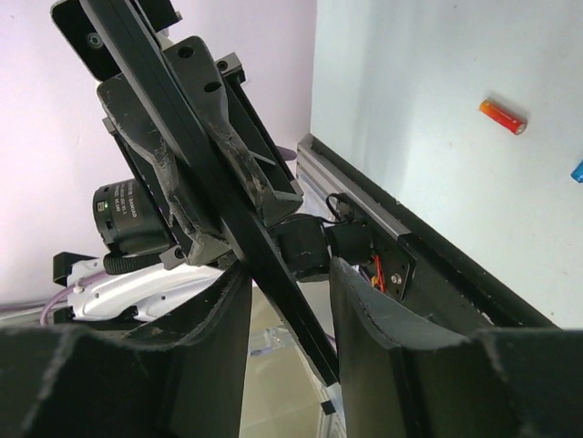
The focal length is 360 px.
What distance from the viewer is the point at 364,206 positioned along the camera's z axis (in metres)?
0.533

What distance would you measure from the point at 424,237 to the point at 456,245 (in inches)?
2.28

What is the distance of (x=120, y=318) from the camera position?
41.9cm

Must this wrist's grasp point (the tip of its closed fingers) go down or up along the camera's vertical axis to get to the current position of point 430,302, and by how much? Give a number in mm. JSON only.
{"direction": "down", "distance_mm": 79}

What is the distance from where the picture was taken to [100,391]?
3.9 centimetres

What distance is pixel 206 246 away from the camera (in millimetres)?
124

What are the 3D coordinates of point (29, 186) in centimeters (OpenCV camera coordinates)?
(-47.9, -6.3, 63.5)

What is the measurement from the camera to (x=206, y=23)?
586mm

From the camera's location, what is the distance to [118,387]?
0.043m

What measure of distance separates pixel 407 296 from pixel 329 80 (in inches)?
14.47

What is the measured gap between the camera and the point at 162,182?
4.29 inches

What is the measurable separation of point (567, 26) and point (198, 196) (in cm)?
28.3

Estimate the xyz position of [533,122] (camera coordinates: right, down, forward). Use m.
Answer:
(0.185, -0.076, 0.273)

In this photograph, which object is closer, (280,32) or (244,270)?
(244,270)

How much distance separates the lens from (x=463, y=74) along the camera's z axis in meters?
0.329

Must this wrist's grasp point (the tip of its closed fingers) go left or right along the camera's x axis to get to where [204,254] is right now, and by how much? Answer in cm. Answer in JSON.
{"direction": "left", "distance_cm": 3.3}

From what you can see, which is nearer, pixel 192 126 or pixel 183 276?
pixel 192 126

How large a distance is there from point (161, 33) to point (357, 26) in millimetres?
361

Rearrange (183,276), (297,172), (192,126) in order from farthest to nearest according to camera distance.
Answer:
(297,172)
(183,276)
(192,126)

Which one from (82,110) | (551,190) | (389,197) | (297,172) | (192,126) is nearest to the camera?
(192,126)

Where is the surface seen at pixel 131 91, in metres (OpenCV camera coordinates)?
(-0.077, -0.061, 0.165)

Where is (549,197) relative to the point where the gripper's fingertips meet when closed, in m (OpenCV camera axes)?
(0.196, -0.035, 0.120)

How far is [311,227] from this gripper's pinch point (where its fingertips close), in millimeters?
334

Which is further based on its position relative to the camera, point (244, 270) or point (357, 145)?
point (357, 145)

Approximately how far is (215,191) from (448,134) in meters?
0.320

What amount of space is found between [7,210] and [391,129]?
68.4 centimetres

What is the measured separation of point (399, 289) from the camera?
0.464 meters
